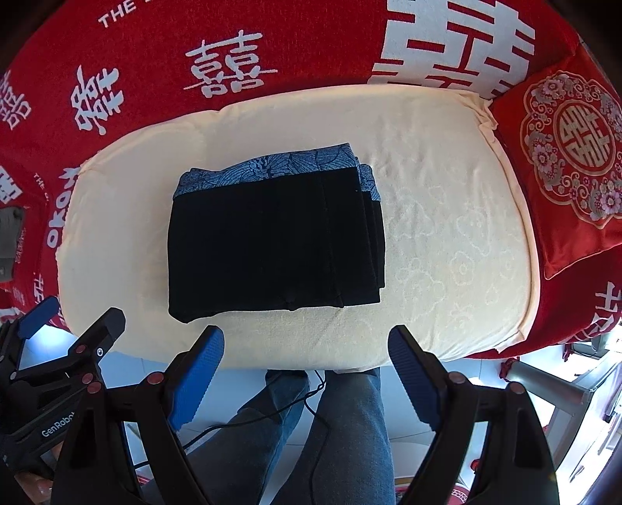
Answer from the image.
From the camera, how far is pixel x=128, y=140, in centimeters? about 42.2 centimeters
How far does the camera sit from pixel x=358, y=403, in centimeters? about 39.9 centimeters
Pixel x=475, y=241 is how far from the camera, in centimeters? about 30.2 centimeters
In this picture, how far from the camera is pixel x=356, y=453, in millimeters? about 275 millimeters
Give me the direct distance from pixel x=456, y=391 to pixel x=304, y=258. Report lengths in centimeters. about 21.3 centimeters
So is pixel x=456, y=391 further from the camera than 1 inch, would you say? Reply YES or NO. YES
